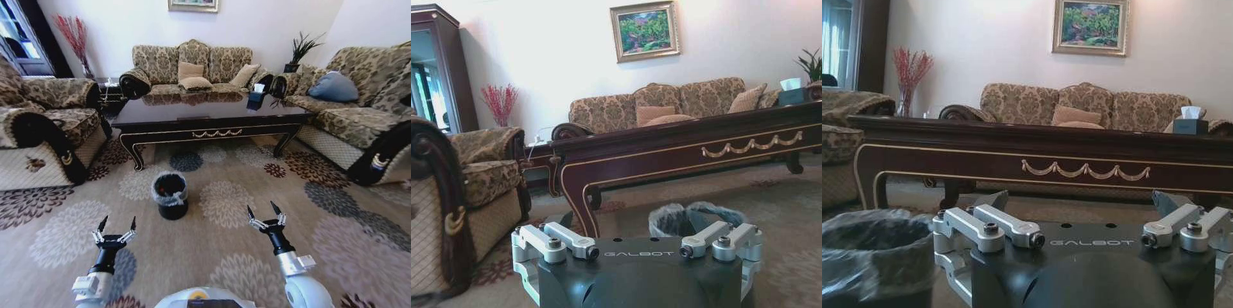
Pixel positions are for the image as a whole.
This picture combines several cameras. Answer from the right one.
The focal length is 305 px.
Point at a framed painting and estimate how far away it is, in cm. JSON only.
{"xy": [1091, 24], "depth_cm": 328.2}
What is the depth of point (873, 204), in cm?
109.2
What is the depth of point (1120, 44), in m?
3.272
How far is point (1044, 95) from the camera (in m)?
2.981
